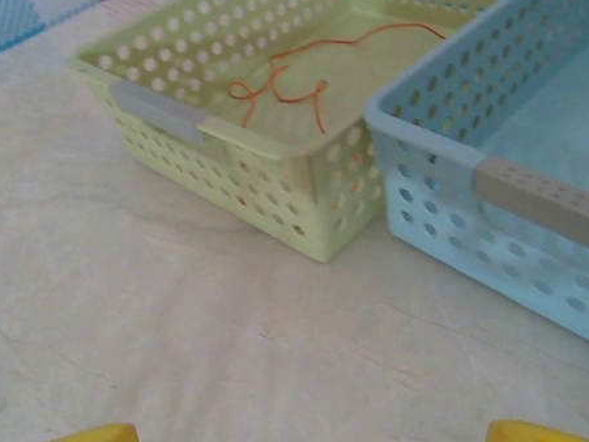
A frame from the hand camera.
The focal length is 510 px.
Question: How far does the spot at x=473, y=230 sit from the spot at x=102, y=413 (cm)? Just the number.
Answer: 19.1

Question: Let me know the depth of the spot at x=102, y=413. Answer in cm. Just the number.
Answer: 23.7

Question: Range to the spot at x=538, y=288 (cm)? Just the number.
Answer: 22.1

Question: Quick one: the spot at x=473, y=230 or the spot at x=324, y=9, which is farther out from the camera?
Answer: spot at x=324, y=9

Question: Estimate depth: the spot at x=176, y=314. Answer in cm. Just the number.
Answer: 27.3

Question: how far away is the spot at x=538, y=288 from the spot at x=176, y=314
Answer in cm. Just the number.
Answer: 17.9

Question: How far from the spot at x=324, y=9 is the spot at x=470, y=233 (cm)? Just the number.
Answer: 31.9

